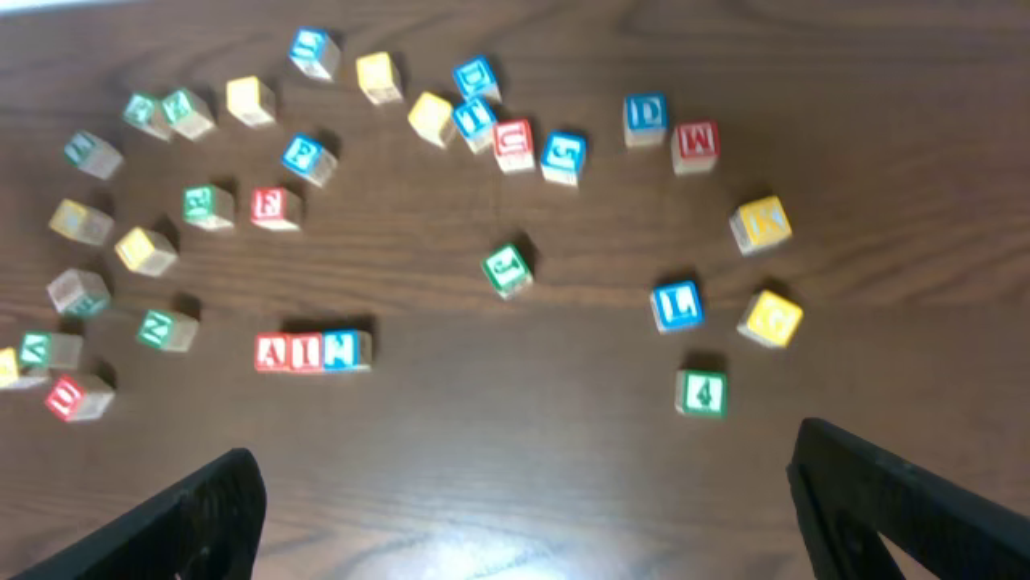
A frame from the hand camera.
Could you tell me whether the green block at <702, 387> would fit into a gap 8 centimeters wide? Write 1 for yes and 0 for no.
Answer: 1
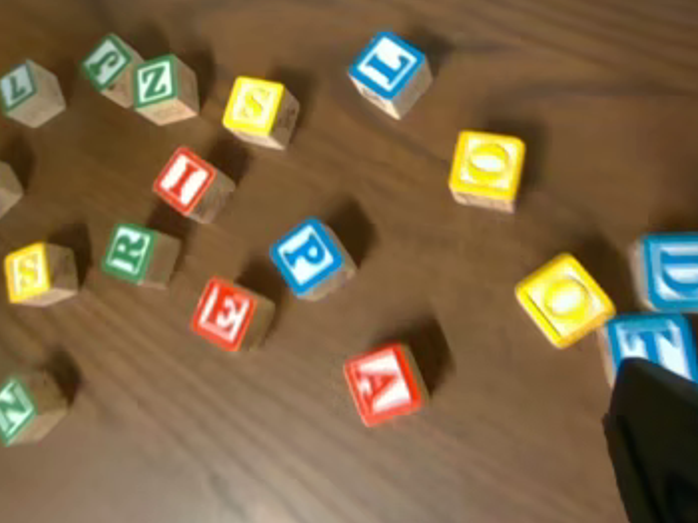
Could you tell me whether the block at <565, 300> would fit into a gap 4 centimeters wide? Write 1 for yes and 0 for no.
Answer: 1
